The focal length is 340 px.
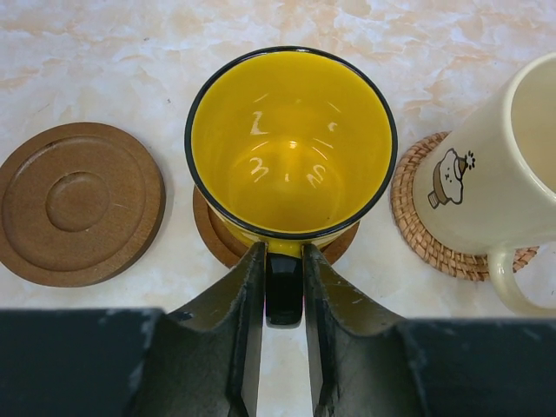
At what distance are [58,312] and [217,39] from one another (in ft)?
0.884

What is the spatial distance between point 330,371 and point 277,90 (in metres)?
0.136

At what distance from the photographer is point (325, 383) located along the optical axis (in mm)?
64

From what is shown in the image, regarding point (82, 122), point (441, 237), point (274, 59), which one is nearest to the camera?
point (274, 59)

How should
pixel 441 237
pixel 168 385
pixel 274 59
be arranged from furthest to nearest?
pixel 441 237
pixel 274 59
pixel 168 385

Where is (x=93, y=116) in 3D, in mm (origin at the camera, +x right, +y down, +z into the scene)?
(-135, -66, 241)

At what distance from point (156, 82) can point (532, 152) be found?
0.253 metres

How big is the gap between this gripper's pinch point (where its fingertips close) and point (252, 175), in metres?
0.066

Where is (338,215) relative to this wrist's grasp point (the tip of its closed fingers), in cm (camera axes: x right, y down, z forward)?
(3.0, -1.6, 3.8)

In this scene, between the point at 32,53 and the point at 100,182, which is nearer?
the point at 100,182

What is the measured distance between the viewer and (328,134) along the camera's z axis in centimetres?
17.9

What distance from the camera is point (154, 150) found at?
0.774ft

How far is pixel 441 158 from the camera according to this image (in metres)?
0.189

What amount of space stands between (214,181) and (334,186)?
6.8cm

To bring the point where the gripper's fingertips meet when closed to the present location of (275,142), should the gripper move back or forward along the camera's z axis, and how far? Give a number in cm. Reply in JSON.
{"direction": "forward", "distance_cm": 4.4}

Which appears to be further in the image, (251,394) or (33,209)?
(33,209)

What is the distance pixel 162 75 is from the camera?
252 mm

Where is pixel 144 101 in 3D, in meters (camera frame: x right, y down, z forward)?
(-0.100, -0.079, 0.246)

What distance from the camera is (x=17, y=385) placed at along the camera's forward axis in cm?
3.0

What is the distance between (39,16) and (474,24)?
347 mm

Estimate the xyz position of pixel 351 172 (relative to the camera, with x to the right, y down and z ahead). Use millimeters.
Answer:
(36, -19, 177)

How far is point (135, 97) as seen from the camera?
24.6 centimetres

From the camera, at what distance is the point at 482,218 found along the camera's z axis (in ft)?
0.558

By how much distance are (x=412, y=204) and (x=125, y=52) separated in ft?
0.783

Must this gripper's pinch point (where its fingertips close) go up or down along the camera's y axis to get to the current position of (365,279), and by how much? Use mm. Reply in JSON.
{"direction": "down", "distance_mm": 26}

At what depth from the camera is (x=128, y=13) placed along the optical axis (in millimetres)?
265
